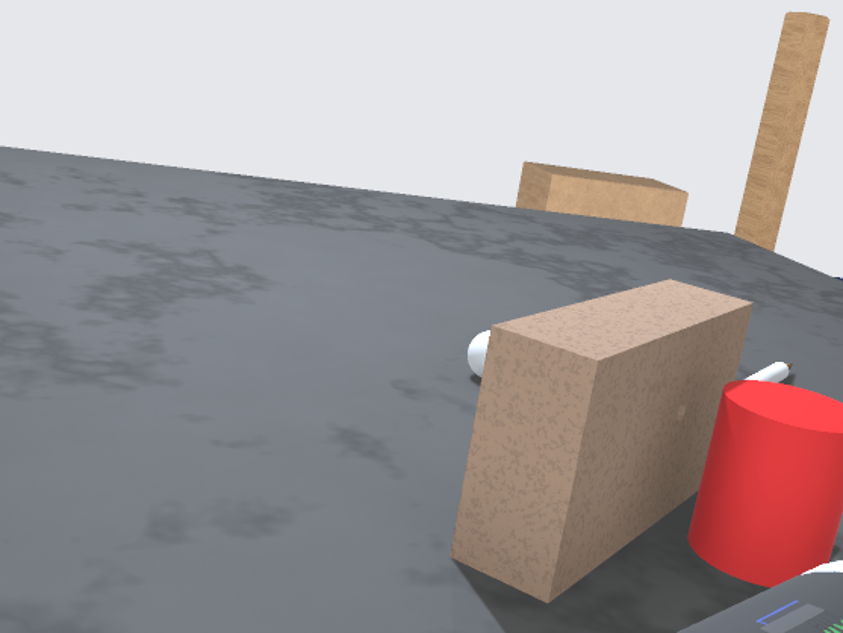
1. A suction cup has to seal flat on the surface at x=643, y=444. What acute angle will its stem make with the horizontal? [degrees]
About 0°.
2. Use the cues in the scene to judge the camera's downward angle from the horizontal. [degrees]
About 15°.
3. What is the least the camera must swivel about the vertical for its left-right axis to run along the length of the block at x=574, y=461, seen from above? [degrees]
About 54°.
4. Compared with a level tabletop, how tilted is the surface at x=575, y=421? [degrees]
About 90°.
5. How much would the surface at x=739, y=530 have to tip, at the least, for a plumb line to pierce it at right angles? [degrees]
About 90°.
